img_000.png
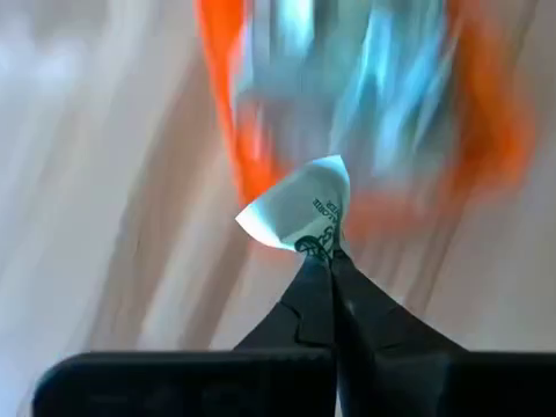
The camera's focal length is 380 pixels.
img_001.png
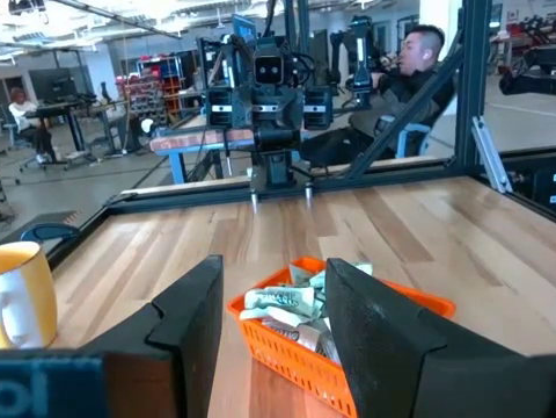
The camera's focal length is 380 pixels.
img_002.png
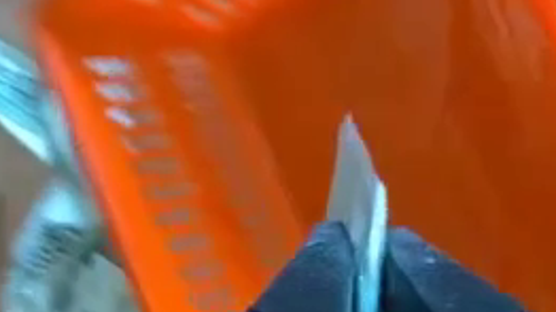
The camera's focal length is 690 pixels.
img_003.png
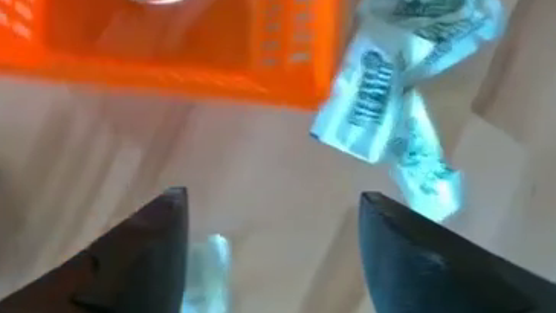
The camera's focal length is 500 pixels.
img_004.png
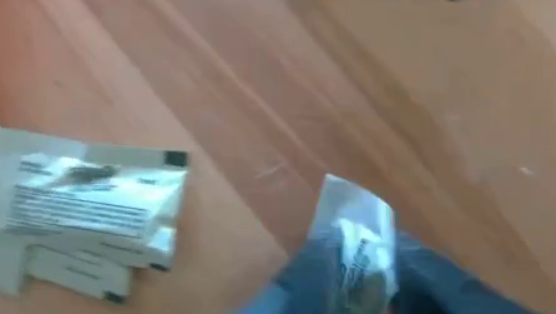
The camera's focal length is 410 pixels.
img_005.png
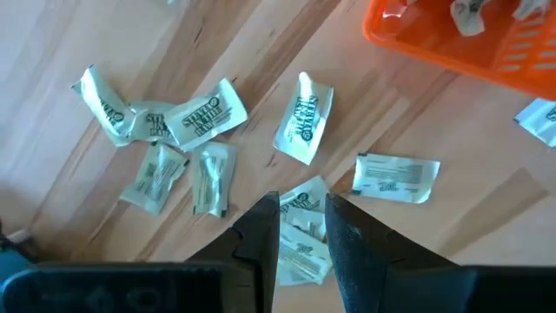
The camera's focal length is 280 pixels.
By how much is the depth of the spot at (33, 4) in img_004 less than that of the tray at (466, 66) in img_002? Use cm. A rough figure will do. 4 cm.
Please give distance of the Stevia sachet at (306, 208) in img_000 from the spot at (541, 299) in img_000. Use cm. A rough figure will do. Roughly 14 cm.
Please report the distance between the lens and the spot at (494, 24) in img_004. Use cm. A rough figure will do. Roughly 10 cm.
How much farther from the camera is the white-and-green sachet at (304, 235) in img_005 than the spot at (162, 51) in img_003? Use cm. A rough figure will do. 4 cm.
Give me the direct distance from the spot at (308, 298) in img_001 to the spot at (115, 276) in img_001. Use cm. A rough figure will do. Roughly 33 cm.
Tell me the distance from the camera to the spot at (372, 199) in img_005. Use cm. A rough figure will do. Roughly 23 cm.
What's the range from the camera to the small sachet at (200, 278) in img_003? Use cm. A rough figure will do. Roughly 21 cm.
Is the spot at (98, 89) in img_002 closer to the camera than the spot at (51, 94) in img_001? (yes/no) Yes.
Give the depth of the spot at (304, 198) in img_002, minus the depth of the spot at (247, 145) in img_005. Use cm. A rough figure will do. -3 cm.
